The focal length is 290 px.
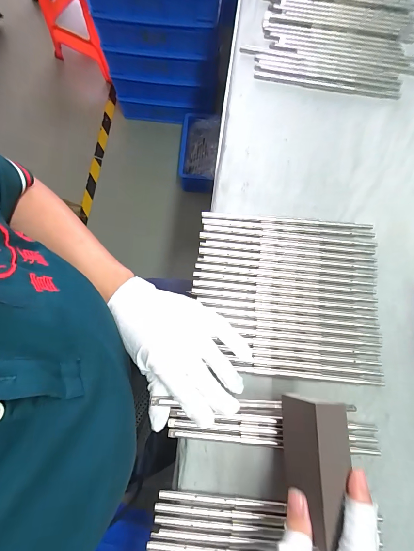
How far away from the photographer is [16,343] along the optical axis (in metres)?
0.172

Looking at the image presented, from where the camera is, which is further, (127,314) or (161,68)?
(161,68)

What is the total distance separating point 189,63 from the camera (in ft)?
3.292

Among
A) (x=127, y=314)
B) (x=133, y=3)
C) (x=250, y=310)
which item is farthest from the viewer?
(x=133, y=3)

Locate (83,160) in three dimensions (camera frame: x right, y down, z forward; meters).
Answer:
(-0.708, -0.655, 1.638)

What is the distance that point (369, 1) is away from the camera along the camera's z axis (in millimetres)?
433

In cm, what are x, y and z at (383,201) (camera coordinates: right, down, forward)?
(22.8, -9.6, 37.1)

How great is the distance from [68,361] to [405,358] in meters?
0.340

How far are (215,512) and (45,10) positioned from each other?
1.799m

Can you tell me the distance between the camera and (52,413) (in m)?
0.179

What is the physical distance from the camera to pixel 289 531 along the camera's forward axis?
0.692 feet

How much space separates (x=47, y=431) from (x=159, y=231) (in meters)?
1.109

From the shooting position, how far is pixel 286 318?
0.322 metres

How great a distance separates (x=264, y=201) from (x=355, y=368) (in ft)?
0.729

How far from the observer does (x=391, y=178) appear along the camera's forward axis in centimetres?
38.3

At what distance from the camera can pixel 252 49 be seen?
422 millimetres

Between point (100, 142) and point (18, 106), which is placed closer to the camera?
point (100, 142)

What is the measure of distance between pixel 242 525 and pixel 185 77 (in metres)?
1.245

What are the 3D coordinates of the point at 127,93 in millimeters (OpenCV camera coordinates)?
(-322, -735, 1158)

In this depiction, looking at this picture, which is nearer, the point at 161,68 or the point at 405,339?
the point at 405,339

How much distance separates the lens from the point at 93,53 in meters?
1.215

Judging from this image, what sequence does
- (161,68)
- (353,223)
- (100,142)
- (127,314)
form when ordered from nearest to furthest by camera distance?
(127,314)
(353,223)
(161,68)
(100,142)

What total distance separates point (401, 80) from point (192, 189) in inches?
32.34
